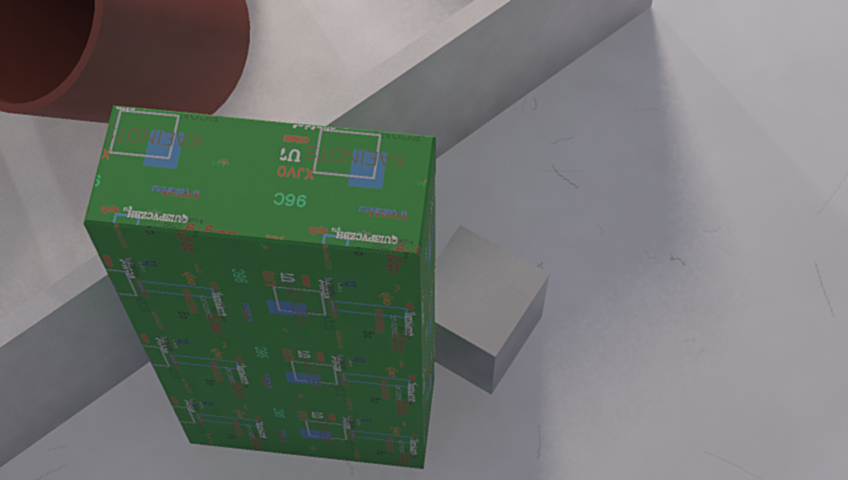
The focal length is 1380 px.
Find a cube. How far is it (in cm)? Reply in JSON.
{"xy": [484, 307], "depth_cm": 48.0}
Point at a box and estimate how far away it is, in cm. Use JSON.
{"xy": [276, 278], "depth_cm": 36.0}
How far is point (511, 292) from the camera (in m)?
0.482
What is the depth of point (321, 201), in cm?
34.5
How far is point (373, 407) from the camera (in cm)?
43.9
